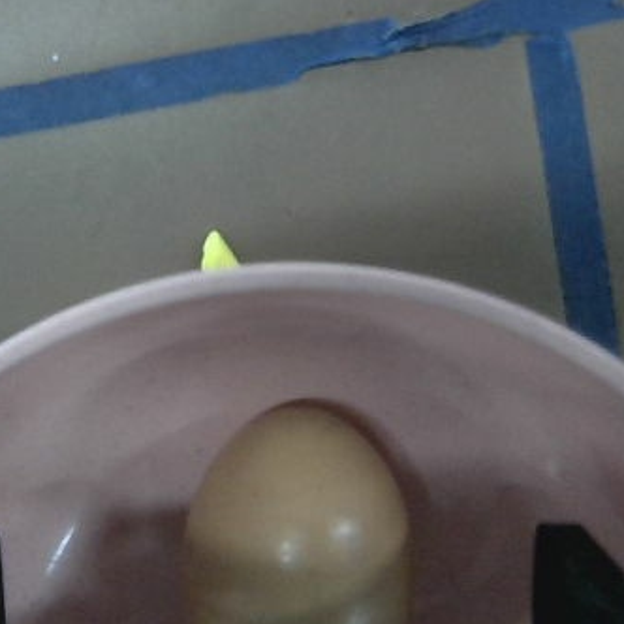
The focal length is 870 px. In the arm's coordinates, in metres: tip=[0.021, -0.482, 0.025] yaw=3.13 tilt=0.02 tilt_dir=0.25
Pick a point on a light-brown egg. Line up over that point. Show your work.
Light-brown egg: at (296, 529)
Where the gripper would land: (262, 551)
Error right in the picture: about 0.006 m
Error up in the picture: about 0.006 m
Picture right, in the arm's axes = (cos(yaw), sin(yaw)) = (cos(3.13), sin(3.13)) = (-1.000, 0.012)
Picture up, in the arm's axes = (-sin(yaw), cos(yaw)) = (-0.012, -1.000)
Move = error right * picture right + error up * picture up = 0.006 * (-1.000, 0.012) + 0.006 * (-0.012, -1.000) = (-0.006, -0.006) m
Target = tip + move = (0.021, -0.482) + (-0.006, -0.006) = (0.015, -0.488) m
Length of the move = sqrt((-0.006)^2 + (-0.006)^2) = 0.008 m
Lined up already (within 0.02 m)? 0.008 < 0.02, so yes
